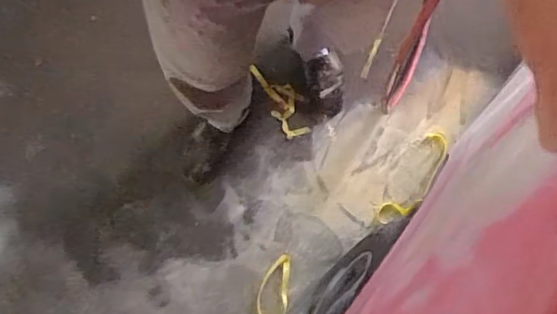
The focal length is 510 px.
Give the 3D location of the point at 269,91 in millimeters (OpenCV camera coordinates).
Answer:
(-21, -175, 1350)

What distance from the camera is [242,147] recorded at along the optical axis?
1369mm

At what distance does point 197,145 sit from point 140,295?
1.283 ft

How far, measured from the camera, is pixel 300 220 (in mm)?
1314

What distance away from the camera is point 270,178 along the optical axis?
1.339 m

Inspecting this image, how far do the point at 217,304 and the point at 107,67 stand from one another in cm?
66.5

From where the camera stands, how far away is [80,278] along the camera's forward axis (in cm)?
127.9

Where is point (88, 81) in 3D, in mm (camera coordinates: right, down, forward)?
(-469, -191, 1309)

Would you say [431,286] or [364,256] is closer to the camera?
[431,286]

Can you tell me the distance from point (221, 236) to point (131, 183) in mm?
272

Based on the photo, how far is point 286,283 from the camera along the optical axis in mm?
1295

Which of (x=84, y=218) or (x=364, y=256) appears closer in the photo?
(x=364, y=256)

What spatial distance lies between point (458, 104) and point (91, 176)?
97.7 cm

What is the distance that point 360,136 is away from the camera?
131.2cm

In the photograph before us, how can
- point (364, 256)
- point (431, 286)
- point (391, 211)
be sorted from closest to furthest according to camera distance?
point (431, 286)
point (364, 256)
point (391, 211)

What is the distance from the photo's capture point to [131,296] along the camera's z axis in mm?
1316

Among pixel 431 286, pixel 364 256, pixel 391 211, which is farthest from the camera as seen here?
pixel 391 211

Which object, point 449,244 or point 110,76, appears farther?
point 110,76

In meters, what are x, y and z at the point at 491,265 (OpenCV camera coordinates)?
(0.151, 0.077, 0.355)

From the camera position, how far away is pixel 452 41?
54.23 inches

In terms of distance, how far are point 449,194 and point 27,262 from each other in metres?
1.091

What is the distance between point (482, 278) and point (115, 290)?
111.8 centimetres

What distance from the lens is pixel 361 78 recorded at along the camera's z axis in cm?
134.8
